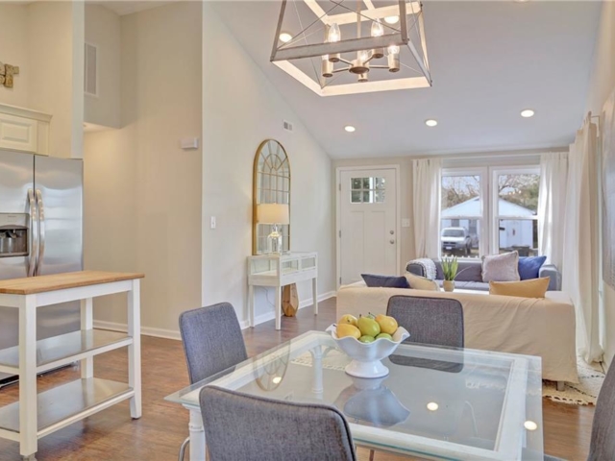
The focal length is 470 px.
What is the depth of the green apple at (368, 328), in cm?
168.6
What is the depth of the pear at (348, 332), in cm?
167.6
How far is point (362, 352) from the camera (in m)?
1.707
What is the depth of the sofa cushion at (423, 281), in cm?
387.7
